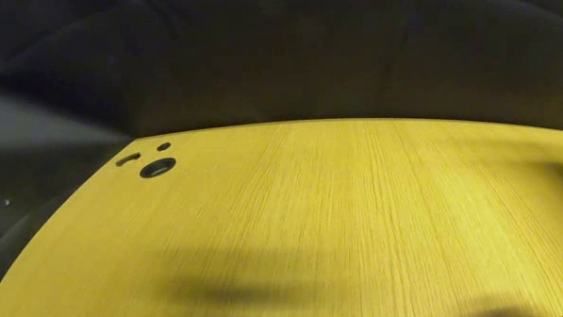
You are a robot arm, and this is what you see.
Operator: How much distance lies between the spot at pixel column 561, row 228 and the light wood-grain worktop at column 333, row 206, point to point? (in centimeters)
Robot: 22.8
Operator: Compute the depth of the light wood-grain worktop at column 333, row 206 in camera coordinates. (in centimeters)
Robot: 26.3
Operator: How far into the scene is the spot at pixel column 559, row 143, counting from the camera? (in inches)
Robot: 13.4
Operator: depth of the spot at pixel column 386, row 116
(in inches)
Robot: 16.5
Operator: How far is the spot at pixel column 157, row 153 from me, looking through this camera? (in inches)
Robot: 17.5
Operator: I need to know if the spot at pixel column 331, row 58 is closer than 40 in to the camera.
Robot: yes
